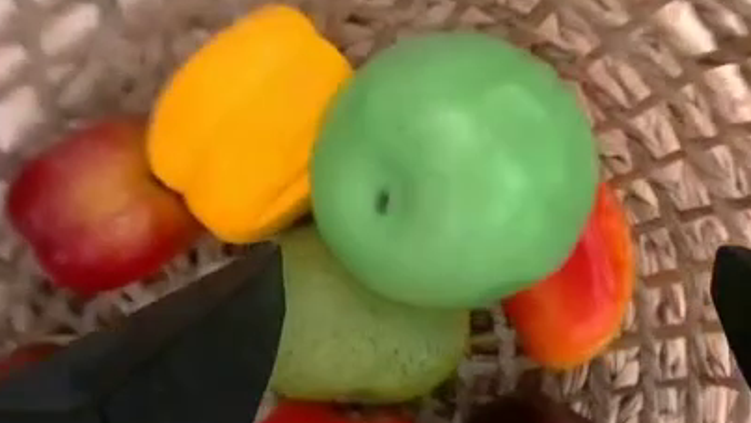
Always grabbing the leftmost remaining item in view, which of the yellow pepper near column 245, row 142 or the green apple gets picked second? the green apple
When a scanner sweeps this picture from top to bottom, does it reach the pear earlier than the yellow pepper near column 245, row 142? no
If the photo were cut along a vertical line running between the yellow pepper near column 245, row 142 and the green apple, which piece would hold the yellow pepper near column 245, row 142, the left or right one? left
Of the gripper's left or right sides in the wrist camera view, which one lacks the pear? right
